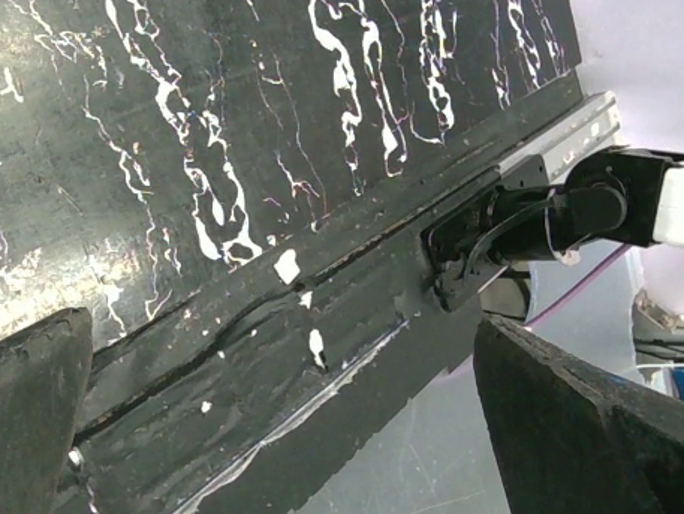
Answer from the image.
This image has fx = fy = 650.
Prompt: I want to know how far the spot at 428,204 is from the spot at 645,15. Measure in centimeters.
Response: 36.8

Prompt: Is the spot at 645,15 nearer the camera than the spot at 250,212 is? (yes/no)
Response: no

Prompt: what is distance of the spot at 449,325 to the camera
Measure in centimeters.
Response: 52.9

